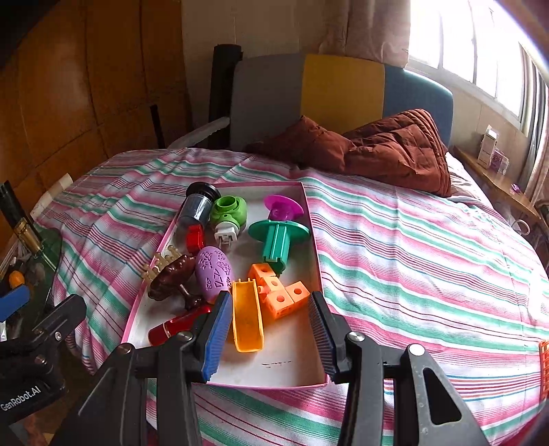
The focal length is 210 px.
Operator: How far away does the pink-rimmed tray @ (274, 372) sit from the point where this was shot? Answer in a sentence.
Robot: Seen from the camera, the pink-rimmed tray @ (274, 372) lies at a depth of 162 mm.
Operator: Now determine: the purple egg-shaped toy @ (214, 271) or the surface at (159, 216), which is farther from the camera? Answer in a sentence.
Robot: As for the purple egg-shaped toy @ (214, 271) and the surface at (159, 216), the farther away is the surface at (159, 216).
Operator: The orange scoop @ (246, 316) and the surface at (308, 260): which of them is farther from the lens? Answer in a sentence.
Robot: Out of the orange scoop @ (246, 316) and the surface at (308, 260), the one further from the camera is the surface at (308, 260).
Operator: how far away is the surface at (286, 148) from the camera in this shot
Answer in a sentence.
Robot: The picture puts the surface at (286, 148) at a depth of 438 mm.
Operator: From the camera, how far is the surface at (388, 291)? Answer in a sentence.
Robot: The scene depth at the surface at (388, 291) is 226 mm.
